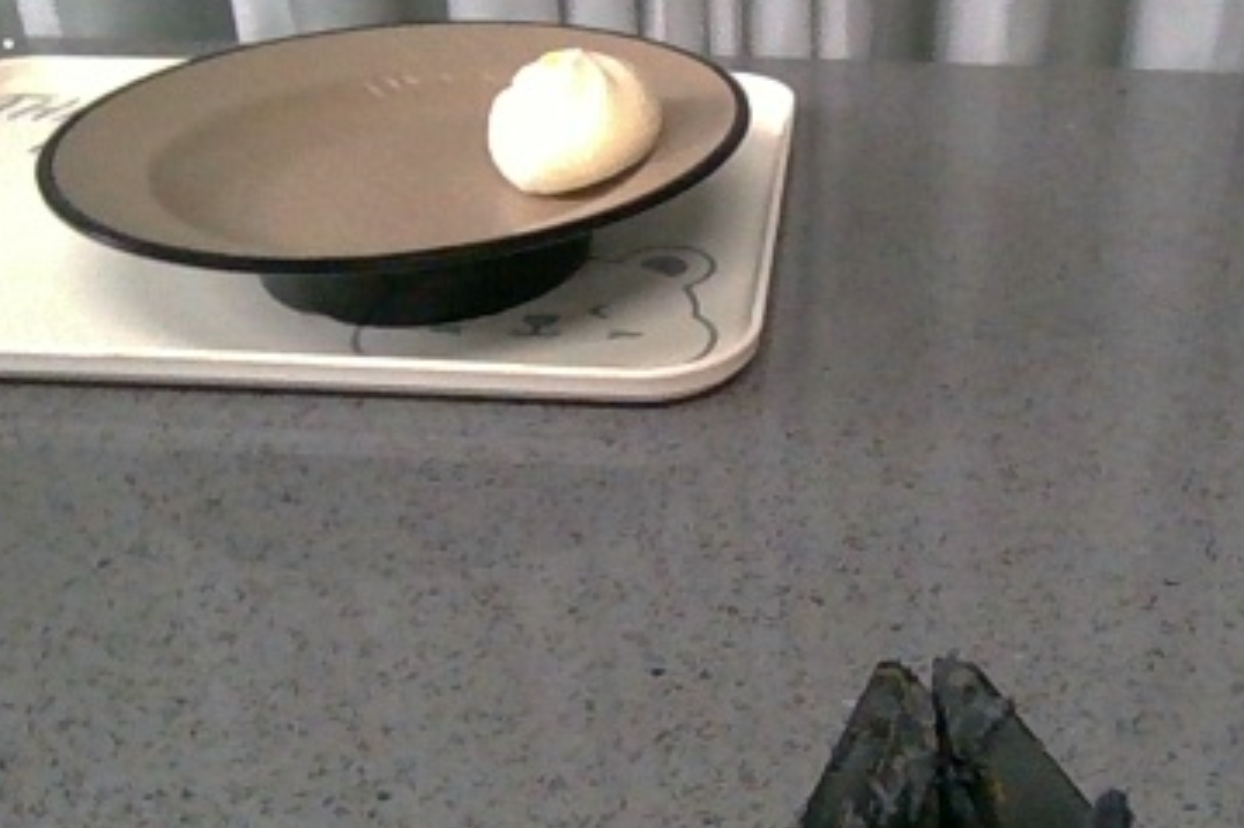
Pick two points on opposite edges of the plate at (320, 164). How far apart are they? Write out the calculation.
Actual size: about 20.5 cm
Edge pixels: (39, 174), (708, 174)
Apparent size = 708 - 39 = 669 px
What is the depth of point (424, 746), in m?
0.285
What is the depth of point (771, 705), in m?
0.296
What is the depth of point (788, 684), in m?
0.302
